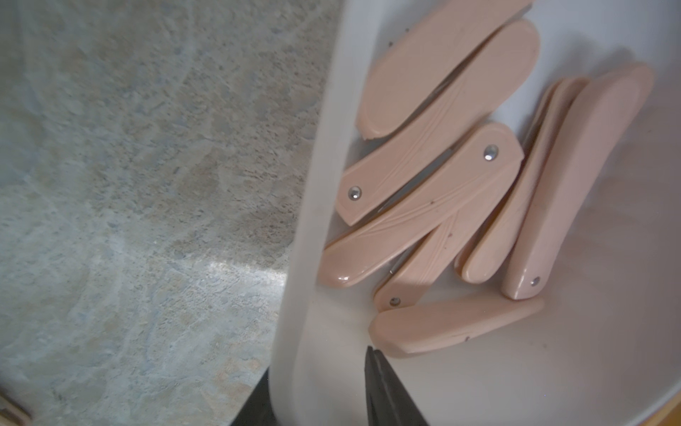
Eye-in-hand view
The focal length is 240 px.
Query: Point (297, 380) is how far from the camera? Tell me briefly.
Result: Point (297, 380) has a depth from the camera of 0.068 metres.
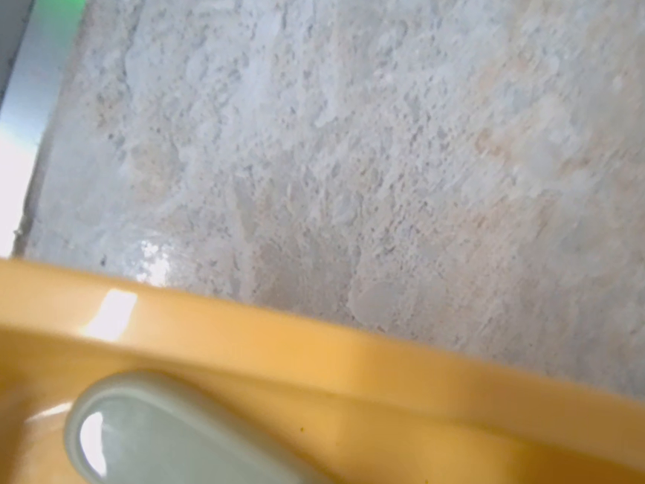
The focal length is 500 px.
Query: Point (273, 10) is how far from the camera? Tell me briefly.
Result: Point (273, 10) has a depth from the camera of 0.132 metres.
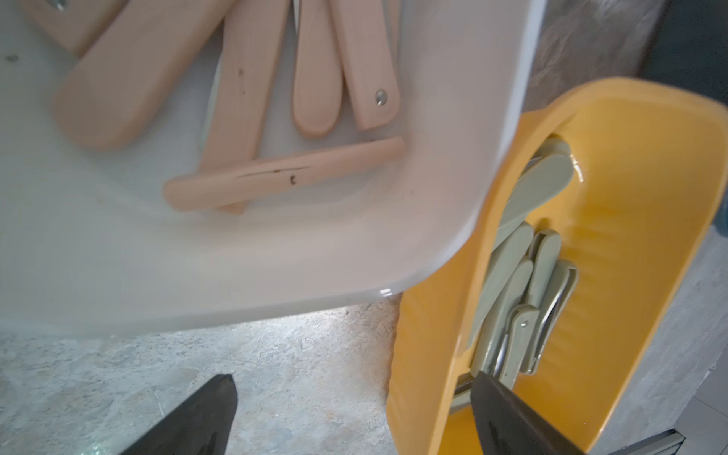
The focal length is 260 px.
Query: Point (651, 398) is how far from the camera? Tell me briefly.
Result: Point (651, 398) has a depth from the camera of 0.401 metres.
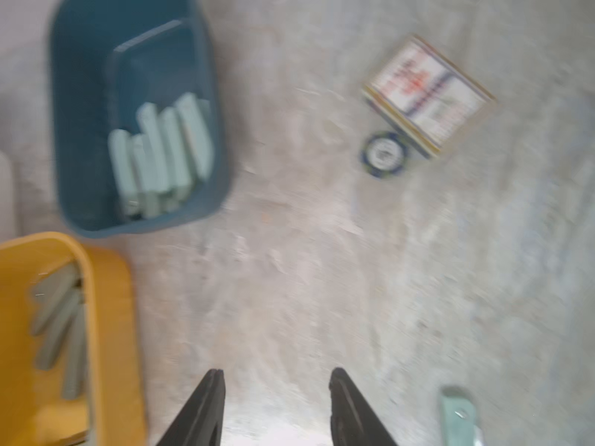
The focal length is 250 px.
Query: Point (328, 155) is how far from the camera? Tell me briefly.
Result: Point (328, 155) has a depth from the camera of 0.255 metres.
